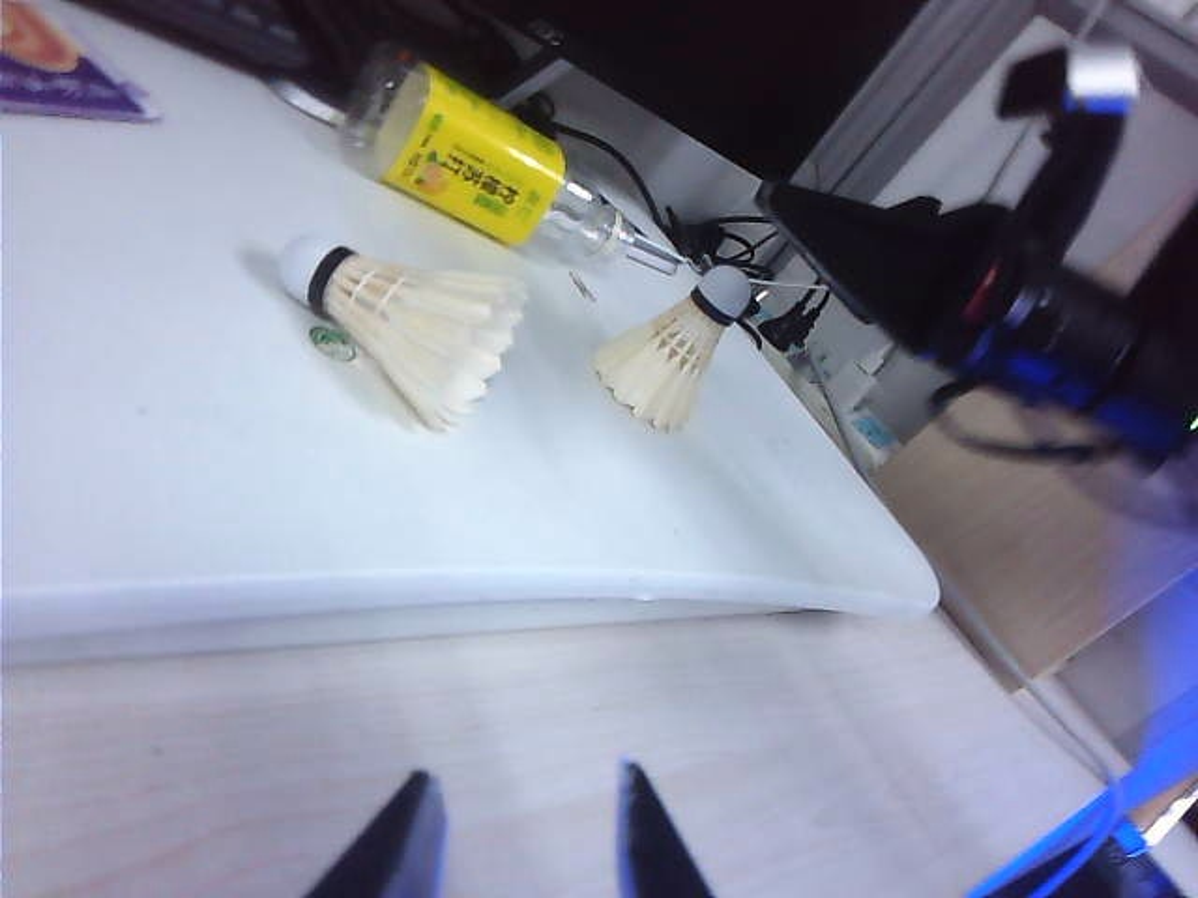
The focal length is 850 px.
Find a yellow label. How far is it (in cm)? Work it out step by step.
Position in the image: (472, 159)
Edge pixels: (413, 127), (553, 198)
Apparent size = sqrt((553 - 413)^2 + (198 - 127)^2) = 157 px
Physical size ≈ 8.2 cm
Distance from the camera = focal length * physical size / apparent size = 850 * 8.2 / 157 = 44.4 cm
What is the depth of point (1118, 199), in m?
0.778
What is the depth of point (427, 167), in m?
0.437
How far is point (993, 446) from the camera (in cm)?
67.4
